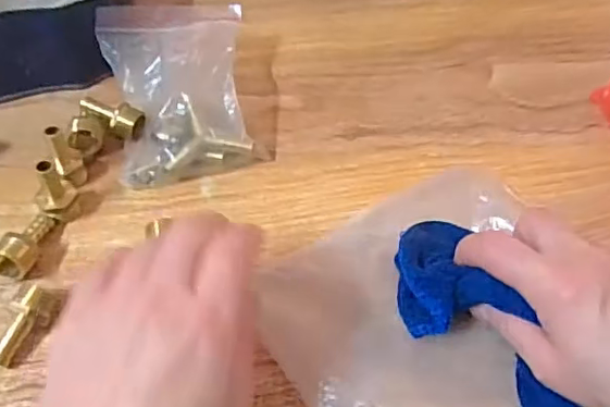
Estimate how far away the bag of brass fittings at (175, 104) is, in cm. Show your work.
Edges: (166, 5), (187, 179)
Real size: about 11.5 cm
Apparent size = sqrt((187 - 166)^2 + (179 - 5)^2) = 175 px
Focal length: about 630 px
Depth = focal length * real size / apparent size = 630 * 11.5 / 175 = 41.4 cm
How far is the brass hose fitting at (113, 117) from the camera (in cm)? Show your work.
Edges: (81, 99), (141, 131)
Real size: about 4.3 cm
Apparent size = sqrt((141 - 81)^2 + (131 - 99)^2) = 68 px
Depth = focal length * real size / apparent size = 630 * 4.3 / 68 = 39.8 cm
